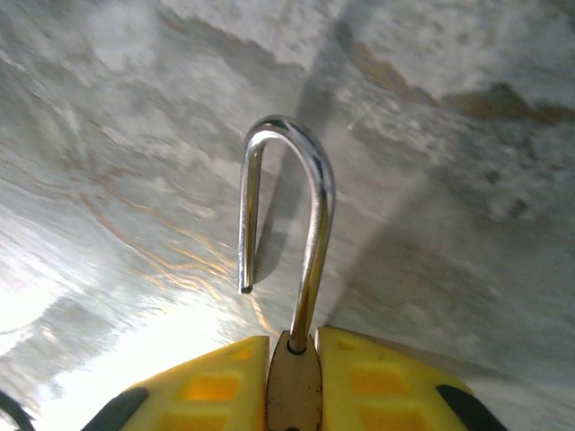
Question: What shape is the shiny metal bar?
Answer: It is bent like an upside-down J.

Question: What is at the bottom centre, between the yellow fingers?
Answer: It looks like an unlocked padlock seen edge-on.

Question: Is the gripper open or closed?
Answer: Closed on an object

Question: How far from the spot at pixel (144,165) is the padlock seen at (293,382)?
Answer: 7.0 centimetres

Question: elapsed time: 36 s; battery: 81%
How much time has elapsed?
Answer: The elapsed time is 36 s.

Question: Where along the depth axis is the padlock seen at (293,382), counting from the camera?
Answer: 7.7 centimetres

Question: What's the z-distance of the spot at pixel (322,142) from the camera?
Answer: 7.0 centimetres

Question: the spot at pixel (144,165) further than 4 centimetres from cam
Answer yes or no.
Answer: yes

